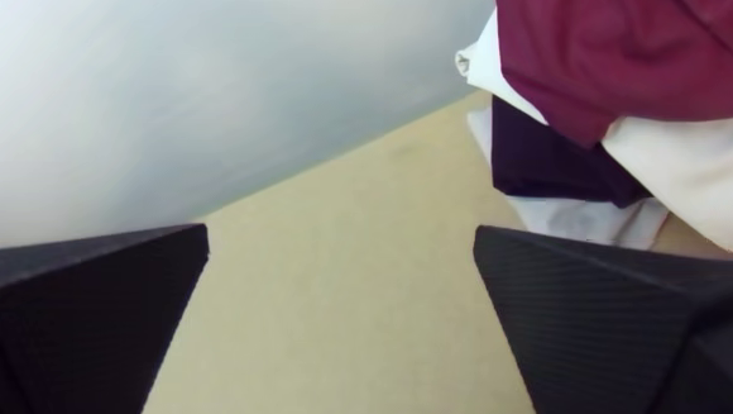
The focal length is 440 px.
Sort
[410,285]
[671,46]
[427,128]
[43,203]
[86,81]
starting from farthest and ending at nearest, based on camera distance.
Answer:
[43,203] > [86,81] > [427,128] > [410,285] > [671,46]

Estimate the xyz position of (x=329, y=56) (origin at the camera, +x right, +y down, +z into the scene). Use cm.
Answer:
(-4.8, -19.4, 53.8)

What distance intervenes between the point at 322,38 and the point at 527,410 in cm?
46.8

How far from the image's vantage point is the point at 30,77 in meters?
0.507

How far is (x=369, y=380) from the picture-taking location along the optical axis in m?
0.331

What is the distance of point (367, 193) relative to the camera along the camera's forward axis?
0.449 meters

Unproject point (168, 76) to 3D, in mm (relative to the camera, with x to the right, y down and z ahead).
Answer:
(-275, -173, 537)

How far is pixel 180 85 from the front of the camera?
55.1 centimetres

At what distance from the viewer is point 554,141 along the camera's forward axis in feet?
0.888

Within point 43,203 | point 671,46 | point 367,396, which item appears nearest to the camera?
point 671,46

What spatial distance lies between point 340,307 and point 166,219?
0.522m

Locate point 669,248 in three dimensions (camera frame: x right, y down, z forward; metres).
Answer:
(0.222, 0.042, 0.264)

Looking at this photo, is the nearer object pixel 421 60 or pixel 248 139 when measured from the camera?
pixel 421 60

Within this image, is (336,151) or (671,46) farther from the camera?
(336,151)

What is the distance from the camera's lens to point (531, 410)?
25.9 cm

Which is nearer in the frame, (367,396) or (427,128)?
(367,396)

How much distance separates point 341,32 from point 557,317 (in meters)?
0.502

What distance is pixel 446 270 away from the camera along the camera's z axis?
0.356m

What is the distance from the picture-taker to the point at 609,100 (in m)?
0.207

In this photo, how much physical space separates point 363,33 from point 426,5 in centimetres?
8.8

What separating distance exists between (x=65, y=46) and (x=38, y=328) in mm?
620

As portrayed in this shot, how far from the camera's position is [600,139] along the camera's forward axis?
0.236 metres

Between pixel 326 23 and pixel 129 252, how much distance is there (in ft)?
1.606
